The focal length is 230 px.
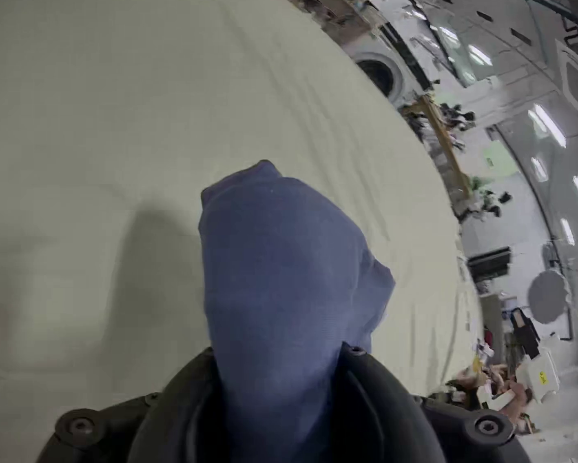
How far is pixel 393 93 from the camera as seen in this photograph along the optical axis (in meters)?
1.34

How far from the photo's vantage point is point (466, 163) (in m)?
4.36

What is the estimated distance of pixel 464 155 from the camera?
4.48 m

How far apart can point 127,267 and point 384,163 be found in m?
0.55

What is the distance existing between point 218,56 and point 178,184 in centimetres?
18.0

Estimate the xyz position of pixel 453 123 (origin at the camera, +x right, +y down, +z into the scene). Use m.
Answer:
(3.160, -2.075, 3.429)

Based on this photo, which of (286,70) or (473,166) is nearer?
(286,70)

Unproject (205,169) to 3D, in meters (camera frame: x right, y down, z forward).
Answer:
(-0.064, -0.048, 0.168)

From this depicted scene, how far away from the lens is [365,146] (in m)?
0.45

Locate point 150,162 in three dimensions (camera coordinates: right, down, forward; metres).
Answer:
(-0.094, -0.047, 0.136)

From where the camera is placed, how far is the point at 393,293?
35.6 centimetres

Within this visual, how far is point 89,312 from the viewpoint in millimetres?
89

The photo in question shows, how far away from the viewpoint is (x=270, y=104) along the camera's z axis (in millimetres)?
252

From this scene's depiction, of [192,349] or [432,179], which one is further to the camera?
[432,179]

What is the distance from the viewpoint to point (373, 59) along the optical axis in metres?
1.15

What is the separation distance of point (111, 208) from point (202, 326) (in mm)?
94

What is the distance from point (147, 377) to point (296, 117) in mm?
313

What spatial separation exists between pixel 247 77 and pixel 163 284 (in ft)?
0.80

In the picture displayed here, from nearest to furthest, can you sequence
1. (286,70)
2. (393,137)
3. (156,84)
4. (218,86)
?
(156,84) < (218,86) < (286,70) < (393,137)

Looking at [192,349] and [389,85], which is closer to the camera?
[192,349]

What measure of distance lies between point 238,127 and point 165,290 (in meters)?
0.16

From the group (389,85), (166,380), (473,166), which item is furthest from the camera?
(473,166)

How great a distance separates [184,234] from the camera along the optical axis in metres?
0.14
